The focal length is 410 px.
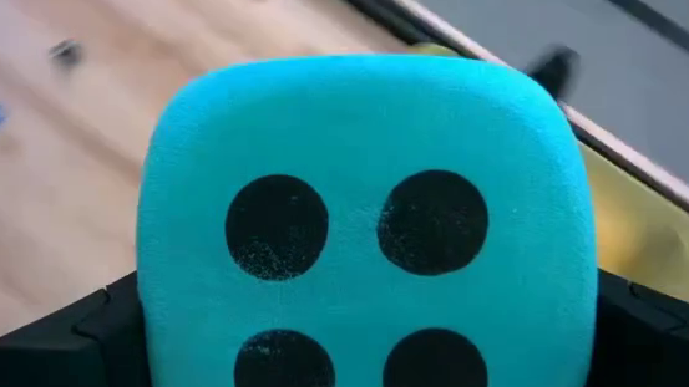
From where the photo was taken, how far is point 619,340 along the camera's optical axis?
68 millimetres

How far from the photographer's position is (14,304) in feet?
0.976

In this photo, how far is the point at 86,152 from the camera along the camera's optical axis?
322 mm

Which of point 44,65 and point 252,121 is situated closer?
point 252,121

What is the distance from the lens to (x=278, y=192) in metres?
0.066

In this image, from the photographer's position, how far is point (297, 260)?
6.7cm

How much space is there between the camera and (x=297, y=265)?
0.220 ft

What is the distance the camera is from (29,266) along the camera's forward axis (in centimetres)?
30.3

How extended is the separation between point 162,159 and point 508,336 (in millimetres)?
64

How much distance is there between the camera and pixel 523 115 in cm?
6.7

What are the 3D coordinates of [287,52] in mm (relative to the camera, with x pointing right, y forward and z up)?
(-51, 354, 124)

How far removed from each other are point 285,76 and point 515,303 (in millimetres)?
53

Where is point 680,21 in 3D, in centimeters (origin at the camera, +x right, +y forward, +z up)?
(121.1, 150.3, 62.0)

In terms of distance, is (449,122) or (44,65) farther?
(44,65)

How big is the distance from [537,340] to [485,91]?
42 mm

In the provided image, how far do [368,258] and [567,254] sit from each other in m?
0.032

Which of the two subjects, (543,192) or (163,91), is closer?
(543,192)

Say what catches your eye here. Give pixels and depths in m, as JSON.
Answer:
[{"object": "teal die", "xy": [364, 235], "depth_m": 0.067}]
